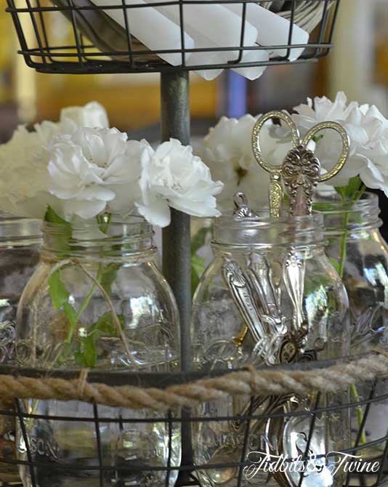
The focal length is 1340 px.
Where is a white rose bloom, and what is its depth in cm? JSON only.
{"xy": [241, 159], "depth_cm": 98.0}
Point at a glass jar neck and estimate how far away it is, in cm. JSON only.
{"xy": [99, 240], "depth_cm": 84.6}
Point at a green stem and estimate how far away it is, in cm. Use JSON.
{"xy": [341, 273], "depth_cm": 93.7}
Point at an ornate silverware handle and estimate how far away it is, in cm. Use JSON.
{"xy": [243, 299], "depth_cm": 85.2}
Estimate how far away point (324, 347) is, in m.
0.864
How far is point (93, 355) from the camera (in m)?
0.855
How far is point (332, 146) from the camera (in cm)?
91.9
